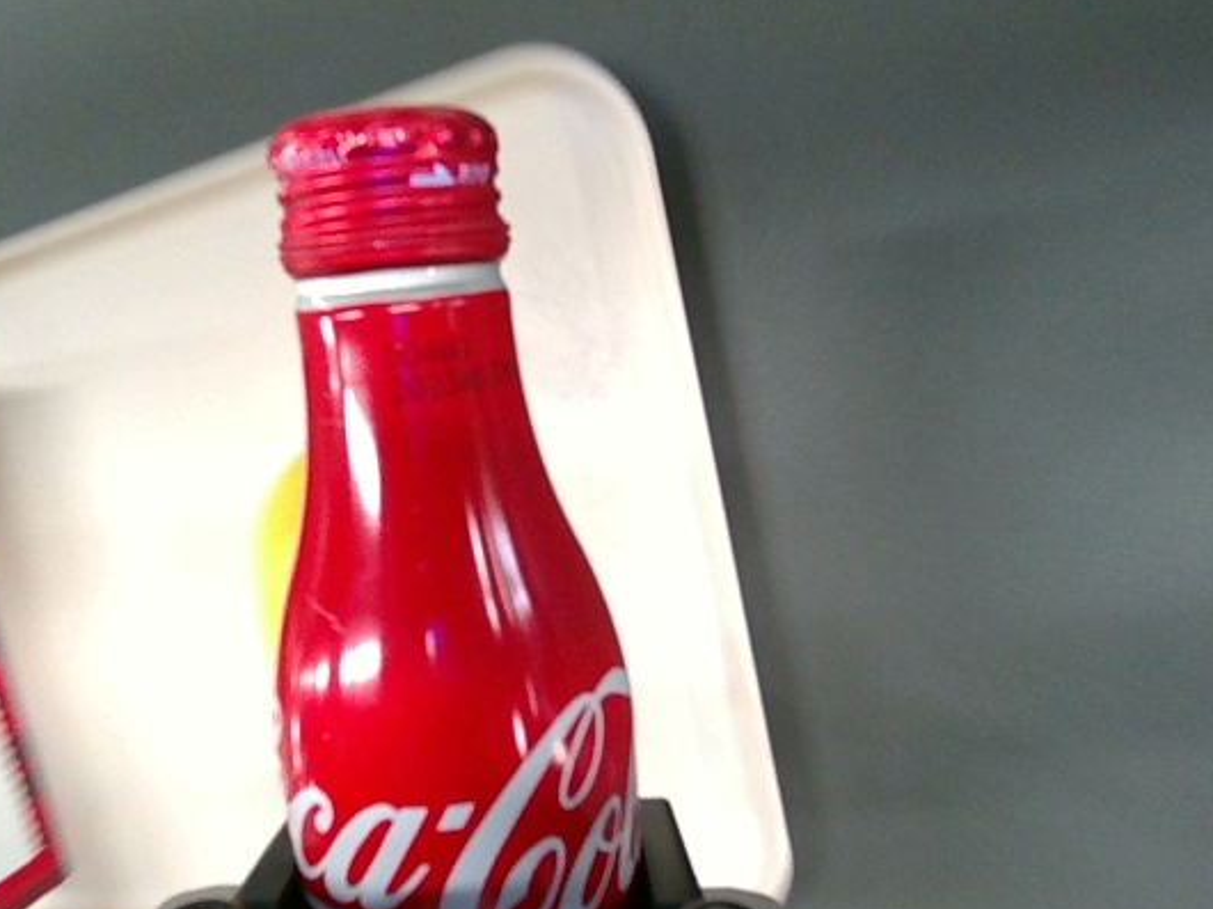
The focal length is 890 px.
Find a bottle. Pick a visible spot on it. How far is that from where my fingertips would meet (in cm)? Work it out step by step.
Where the fingertips would meet: pixel (474, 840), depth ≈ 15.5 cm
Bottle: pixel (456, 694), depth ≈ 10.3 cm
Forward = object depth − fingertip depth = 10.3 − 15.5 = -5.2 cm
Right of the fingertips ≈ 0.1 cm
Down from the fingertips ≈ -3.5 cm
Straight-line distance = √(forward² + right² + down²) = √((-5.2)² + 0.1² + (-3.5)²) = 6.3 cm
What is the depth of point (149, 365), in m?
0.302
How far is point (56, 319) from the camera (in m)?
0.309
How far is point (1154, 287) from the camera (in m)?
0.216
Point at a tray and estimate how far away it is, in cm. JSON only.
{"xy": [104, 362], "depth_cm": 30.7}
